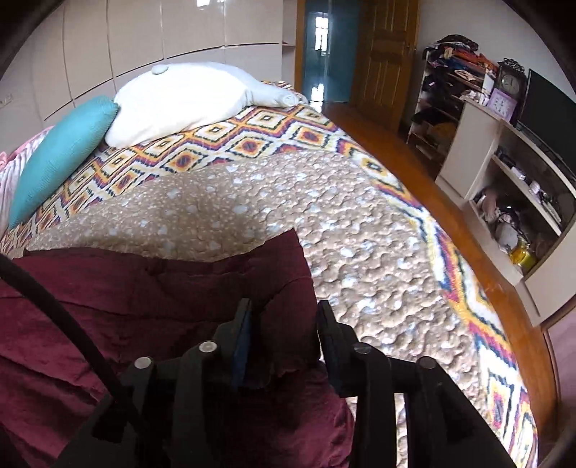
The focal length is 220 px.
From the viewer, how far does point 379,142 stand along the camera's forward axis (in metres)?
1.517

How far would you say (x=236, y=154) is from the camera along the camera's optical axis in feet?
1.085

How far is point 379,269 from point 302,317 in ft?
0.392

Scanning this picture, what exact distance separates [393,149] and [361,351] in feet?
5.985

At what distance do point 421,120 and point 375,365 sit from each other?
2051 mm

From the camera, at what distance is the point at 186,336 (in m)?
0.129

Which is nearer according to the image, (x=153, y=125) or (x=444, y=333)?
(x=444, y=333)

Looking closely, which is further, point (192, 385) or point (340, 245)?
point (340, 245)

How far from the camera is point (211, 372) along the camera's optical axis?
6.2 cm

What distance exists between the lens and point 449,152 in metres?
0.988

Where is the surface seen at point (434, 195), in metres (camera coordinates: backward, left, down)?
(-1.164, -0.970, -0.345)

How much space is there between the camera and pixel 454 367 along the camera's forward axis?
137 millimetres

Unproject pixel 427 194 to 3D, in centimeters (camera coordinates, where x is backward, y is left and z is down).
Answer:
(-115.3, -89.4, -33.7)

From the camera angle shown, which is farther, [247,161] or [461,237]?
[461,237]

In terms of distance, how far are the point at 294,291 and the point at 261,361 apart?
4.5 cm

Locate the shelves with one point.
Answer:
(511, 216)

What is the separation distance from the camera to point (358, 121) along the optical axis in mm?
1787

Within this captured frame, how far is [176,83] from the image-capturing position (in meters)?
0.363
